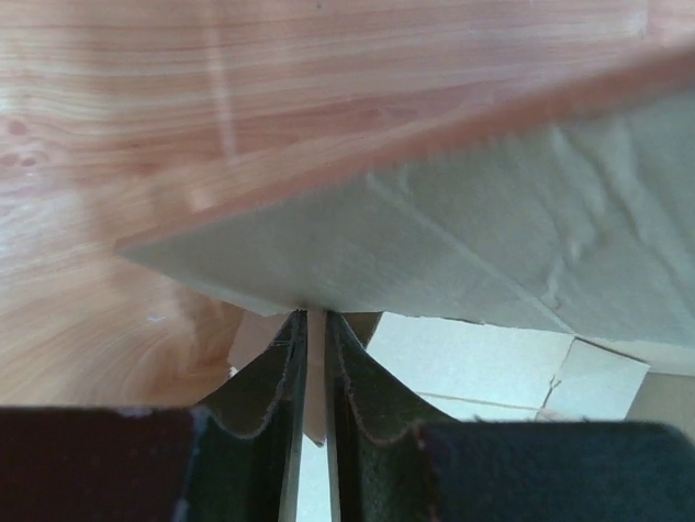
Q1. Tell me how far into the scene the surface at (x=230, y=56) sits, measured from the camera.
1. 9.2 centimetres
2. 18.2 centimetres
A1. 2

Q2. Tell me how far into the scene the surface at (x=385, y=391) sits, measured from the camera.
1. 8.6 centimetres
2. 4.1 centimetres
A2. 1

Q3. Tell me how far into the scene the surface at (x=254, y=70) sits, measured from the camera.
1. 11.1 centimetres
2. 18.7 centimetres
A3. 2

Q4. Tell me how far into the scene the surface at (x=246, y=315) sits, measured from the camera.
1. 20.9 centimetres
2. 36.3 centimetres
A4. 1

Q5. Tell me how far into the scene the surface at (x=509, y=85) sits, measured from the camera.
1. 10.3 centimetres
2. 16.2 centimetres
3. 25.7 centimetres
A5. 3

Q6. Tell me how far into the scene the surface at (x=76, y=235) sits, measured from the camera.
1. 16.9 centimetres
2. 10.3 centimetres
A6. 1

